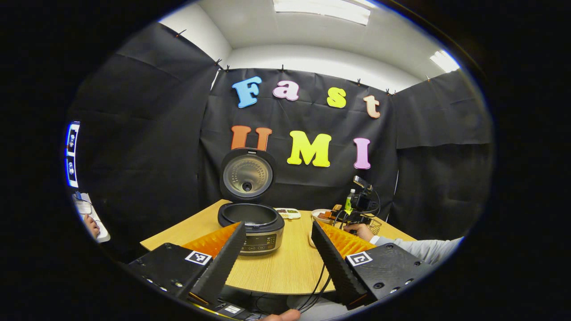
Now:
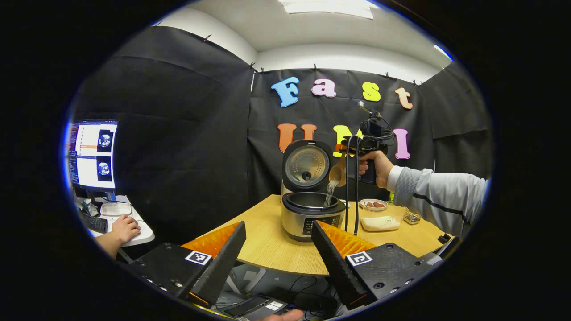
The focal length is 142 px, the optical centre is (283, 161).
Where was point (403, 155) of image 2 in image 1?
[363, 165]
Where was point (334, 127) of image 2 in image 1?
[291, 132]
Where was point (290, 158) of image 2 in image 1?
[229, 167]
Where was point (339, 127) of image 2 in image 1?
[296, 132]
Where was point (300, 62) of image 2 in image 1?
[269, 62]
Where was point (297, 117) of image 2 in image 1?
[253, 119]
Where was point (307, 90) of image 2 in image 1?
[268, 91]
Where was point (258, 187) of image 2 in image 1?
[208, 191]
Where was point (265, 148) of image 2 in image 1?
[216, 150]
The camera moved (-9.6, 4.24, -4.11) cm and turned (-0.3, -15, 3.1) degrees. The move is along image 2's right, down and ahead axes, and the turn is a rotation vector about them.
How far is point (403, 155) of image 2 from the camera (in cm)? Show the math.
Match in image 1: (363, 165)
Lens distortion: too large to triangulate
Depth ~ 83.9 cm
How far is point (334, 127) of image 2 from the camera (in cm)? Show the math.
Match in image 1: (291, 132)
Lens distortion: too large to triangulate
Depth ~ 104.5 cm
